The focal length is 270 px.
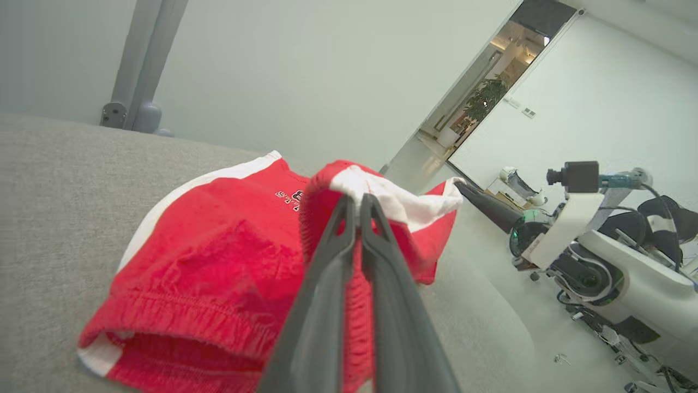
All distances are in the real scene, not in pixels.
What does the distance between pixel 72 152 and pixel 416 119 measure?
1.098 meters

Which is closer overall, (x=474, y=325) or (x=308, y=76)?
(x=474, y=325)

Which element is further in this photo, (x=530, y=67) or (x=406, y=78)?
(x=530, y=67)

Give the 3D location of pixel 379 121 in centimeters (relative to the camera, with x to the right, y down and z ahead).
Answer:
(11.7, -24.9, 101.4)

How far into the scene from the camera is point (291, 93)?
71.1 cm

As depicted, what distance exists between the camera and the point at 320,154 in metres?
0.948

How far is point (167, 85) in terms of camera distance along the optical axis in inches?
20.91

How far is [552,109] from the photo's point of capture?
3487mm

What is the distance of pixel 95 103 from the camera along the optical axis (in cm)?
46.6

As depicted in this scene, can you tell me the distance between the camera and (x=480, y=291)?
1.522ft

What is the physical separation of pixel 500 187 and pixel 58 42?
4.184 meters

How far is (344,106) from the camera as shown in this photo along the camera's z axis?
33.60 inches

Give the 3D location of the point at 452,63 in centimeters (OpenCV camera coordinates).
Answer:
(39.7, -47.7, 101.3)

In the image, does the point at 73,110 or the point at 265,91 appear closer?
the point at 73,110

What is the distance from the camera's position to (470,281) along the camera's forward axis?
46.4 centimetres

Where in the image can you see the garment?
(218, 256)

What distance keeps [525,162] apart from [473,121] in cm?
102.2

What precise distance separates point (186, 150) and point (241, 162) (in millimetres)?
64
